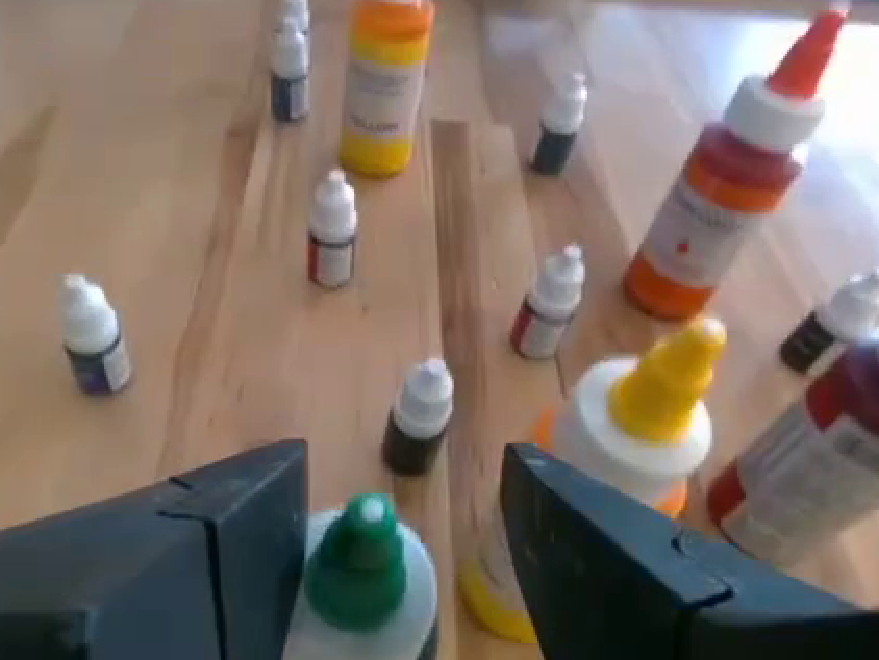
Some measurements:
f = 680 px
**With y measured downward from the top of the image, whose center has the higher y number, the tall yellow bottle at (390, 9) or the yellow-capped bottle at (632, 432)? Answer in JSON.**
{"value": "the yellow-capped bottle"}

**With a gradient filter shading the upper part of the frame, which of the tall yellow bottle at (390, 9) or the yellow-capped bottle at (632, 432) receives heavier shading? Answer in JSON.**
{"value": "the tall yellow bottle"}

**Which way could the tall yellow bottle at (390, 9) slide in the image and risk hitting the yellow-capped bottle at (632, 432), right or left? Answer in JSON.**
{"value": "right"}

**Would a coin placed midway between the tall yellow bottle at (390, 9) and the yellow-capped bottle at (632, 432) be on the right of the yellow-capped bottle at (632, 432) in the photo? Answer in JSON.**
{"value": "no"}

